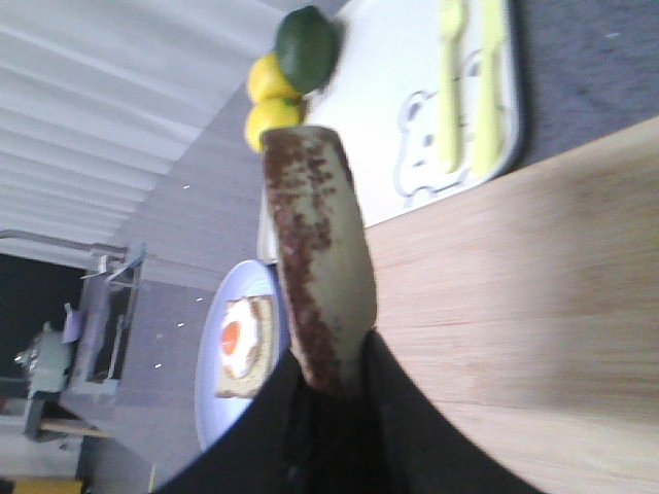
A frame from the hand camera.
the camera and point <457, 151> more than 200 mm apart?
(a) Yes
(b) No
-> (a)
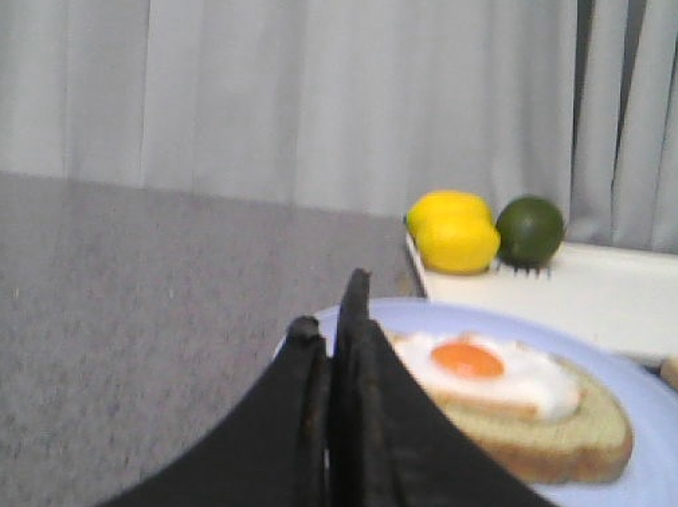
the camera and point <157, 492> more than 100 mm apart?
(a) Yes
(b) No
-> (b)
